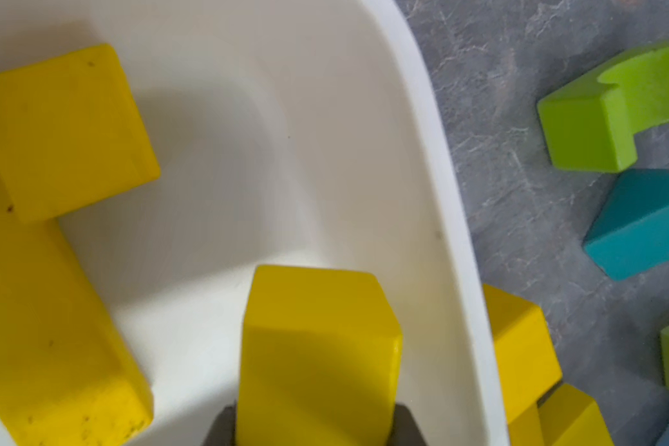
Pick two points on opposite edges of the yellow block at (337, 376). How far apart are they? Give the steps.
Actual size ≈ 2.8 cm
Edges: (240, 370), (398, 381)
Size in pixels = √((398 − 240)² + (381 − 370)²) = 158 px
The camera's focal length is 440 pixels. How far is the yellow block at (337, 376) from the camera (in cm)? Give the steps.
Distance = focal length × actual size / size in pixels = 440 × 2.8 / 158 = 7.8 cm
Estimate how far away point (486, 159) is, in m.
0.171
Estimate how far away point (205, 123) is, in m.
0.132
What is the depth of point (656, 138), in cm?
20.2
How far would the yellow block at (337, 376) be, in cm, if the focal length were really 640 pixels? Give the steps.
Distance = focal length × actual size / size in pixels = 640 × 2.8 / 158 = 11.3 cm
